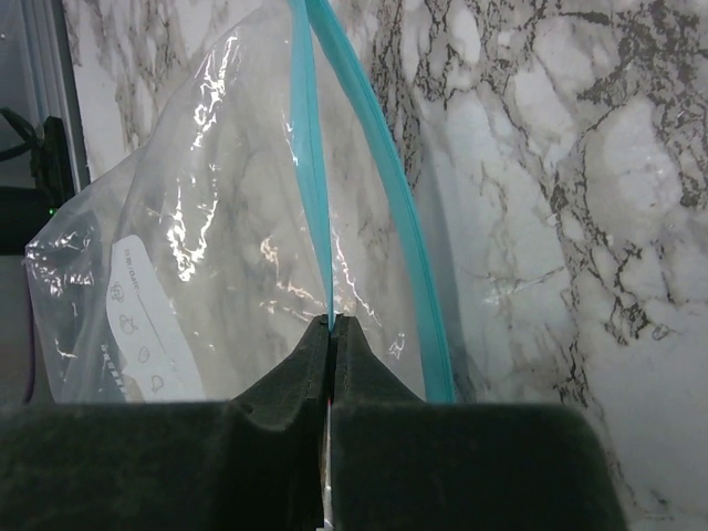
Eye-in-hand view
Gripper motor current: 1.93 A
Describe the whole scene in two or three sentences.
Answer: A clear plastic bag with blue strips along its opening lies on a white and grey marble-patterned surface. Dark gripper fingers come in from the bottom of the view, with their tips meeting at one of the blue strips. Some dark equipment with a small green light is visible at the left edge.
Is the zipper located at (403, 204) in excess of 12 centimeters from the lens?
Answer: yep
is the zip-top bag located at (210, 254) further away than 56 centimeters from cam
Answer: nope
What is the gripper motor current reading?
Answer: The gripper motor current reads 1.93 A.
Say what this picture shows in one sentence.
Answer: A dark gripper is at the blue-edged opening of a clear zip-top bag on a marble-patterned surface.
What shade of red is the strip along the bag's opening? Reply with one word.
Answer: Turquoise
